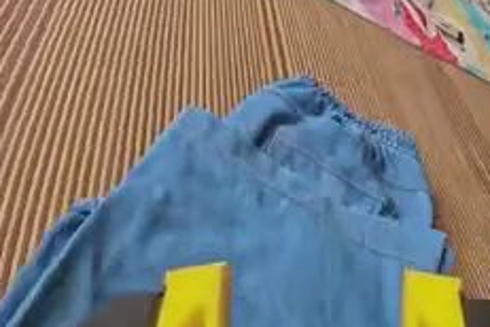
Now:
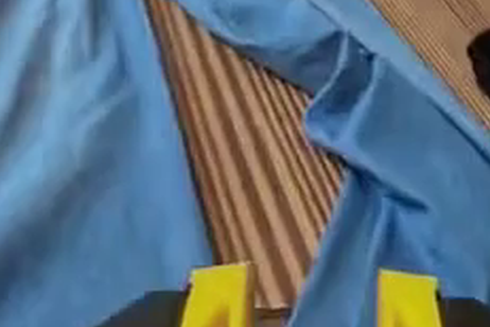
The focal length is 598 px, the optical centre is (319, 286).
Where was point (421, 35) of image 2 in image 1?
[462, 219]
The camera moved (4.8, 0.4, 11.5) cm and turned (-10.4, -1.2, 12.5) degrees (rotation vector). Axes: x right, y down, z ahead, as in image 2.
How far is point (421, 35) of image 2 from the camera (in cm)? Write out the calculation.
In image 1: (462, 219)
Lens distortion: too large to triangulate
Depth by eye ≈ 57.7 cm
